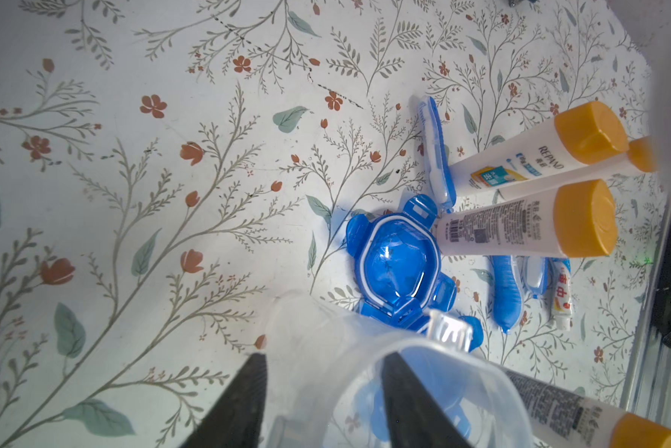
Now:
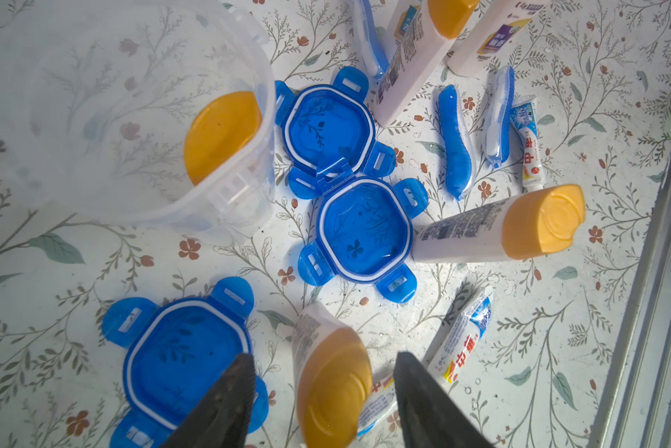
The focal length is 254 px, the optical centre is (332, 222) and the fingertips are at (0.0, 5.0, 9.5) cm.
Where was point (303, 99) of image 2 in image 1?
[378, 230]
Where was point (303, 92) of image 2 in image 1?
[378, 221]
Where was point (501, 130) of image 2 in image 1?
[543, 265]
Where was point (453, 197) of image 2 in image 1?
[499, 327]
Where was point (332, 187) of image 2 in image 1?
[404, 326]
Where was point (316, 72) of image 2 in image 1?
[387, 192]
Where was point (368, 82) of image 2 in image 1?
[437, 210]
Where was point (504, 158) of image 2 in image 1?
[542, 289]
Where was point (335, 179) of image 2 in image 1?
[406, 317]
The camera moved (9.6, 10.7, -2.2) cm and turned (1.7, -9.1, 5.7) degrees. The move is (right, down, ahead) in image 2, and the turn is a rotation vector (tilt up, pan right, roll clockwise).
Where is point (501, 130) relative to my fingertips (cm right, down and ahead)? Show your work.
In image 1: (543, 265)
Lens distortion: small
With the camera's turn undone = (543, 265) rotated by (-1.7, 9.1, -5.7) degrees = (628, 254)
Disparity in x = 628 - 501 = 127 px
Pixels from centre = 628 - 332 = 296 px
Depth = (focal length * move right - pixels from centre * move ahead) / disparity = (254 * 9.6 - 296 * (-2.2)) / 127 = (2438.4 - (-651.2)) / 127 = 3089.6 / 127 = 24.3 cm
Right of the camera ~ 16.3 cm
Down from the camera ~ -8.2 cm
Offset = (right, down, depth) - fingertips = (16.3, -8.2, 24.3) - (0.0, 5.0, 9.5) = (16.3, -13.2, 14.8) cm
Between the fingers? no
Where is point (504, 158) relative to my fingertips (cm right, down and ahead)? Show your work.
In image 1: (542, 289)
Lens distortion: small
With the camera's turn undone = (542, 289) rotated by (-1.7, 9.1, -5.7) degrees = (631, 282)
Disparity in x = 631 - 504 = 127 px
Pixels from centre = 631 - 332 = 299 px
Depth = (focal length * move right - pixels from centre * move ahead) / disparity = (254 * 9.6 - 299 * (-2.2)) / 127 = (2438.4 - (-657.8)) / 127 = 3096.2 / 127 = 24.4 cm
Right of the camera ~ 16.7 cm
Down from the camera ~ -5.8 cm
Offset = (right, down, depth) - fingertips = (16.7, -5.8, 24.4) - (0.0, 5.0, 9.5) = (16.7, -10.8, 14.9) cm
Between the fingers? no
